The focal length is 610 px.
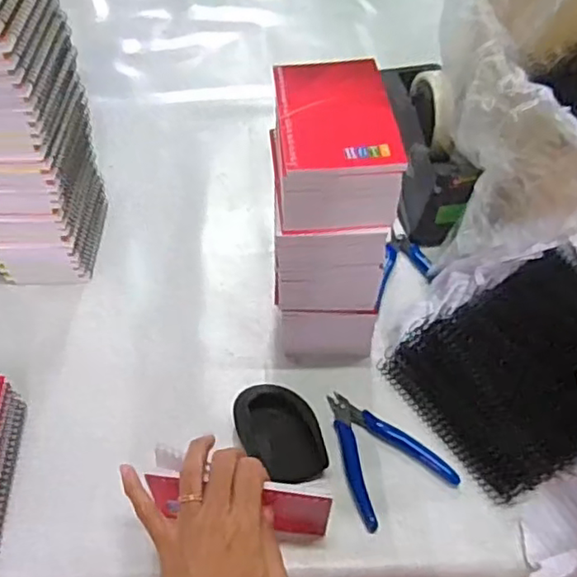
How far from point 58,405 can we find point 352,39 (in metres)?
0.706

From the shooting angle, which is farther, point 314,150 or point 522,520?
point 522,520

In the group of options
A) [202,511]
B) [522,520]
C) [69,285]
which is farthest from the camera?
[69,285]

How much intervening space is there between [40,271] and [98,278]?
0.060 meters

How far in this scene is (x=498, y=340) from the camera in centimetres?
55.5

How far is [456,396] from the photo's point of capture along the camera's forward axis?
20.88 inches

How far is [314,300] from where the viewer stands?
1.655 feet

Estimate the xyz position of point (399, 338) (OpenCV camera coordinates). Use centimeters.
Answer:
(9.7, 4.7, 56.3)

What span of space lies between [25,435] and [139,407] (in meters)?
0.104

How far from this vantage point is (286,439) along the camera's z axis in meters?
0.498

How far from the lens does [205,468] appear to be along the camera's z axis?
408 millimetres

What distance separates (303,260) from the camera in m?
0.472

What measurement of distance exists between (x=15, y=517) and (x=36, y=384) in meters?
0.130

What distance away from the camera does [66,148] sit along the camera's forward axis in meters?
0.571

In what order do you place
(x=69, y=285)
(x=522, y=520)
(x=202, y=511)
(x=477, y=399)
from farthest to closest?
(x=69, y=285), (x=477, y=399), (x=522, y=520), (x=202, y=511)

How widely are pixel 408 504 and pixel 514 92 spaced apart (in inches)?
13.79

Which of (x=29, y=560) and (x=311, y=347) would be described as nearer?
(x=29, y=560)

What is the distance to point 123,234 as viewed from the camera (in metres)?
0.674

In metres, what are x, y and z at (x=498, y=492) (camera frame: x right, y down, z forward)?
(0.161, 0.160, 0.481)

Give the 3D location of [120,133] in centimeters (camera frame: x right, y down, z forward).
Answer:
(-22.3, -20.0, 80.4)

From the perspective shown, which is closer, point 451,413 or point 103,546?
point 103,546

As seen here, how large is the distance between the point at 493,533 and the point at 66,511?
13.27 inches

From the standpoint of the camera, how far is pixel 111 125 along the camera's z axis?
81.8 cm
